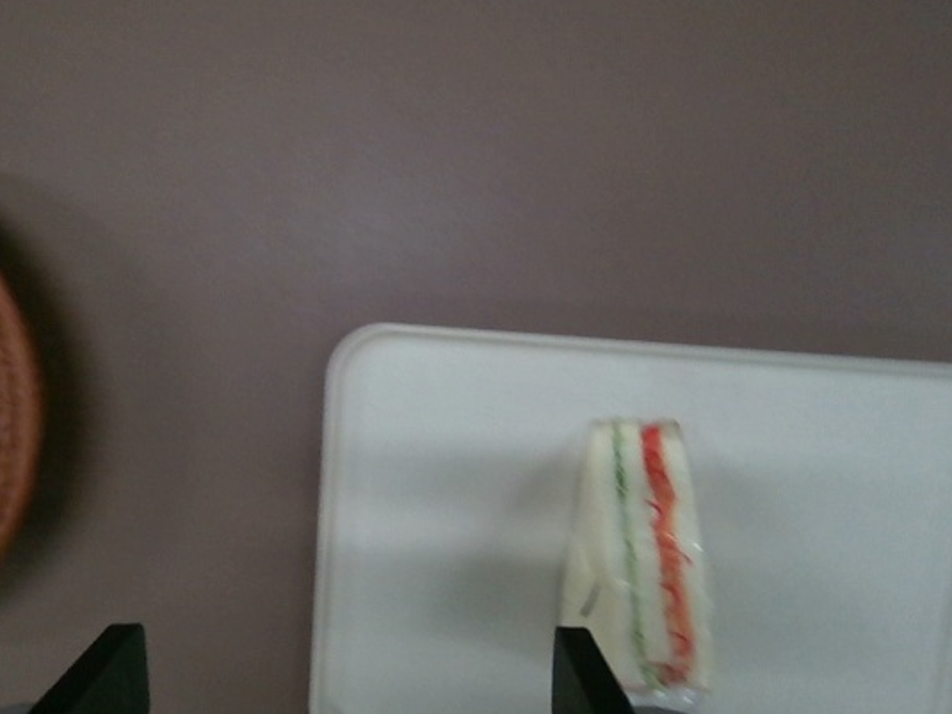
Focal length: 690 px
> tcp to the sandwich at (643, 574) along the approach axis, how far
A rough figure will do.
Something like 186 millimeters.
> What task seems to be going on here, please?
Picking up or placing a sandwich.
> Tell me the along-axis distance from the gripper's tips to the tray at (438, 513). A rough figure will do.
Approx. 238 millimeters.
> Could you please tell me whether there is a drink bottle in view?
No, there is no drink bottle in view.
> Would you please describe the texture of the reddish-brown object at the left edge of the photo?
It appears to have a woven, wicker-like texture.
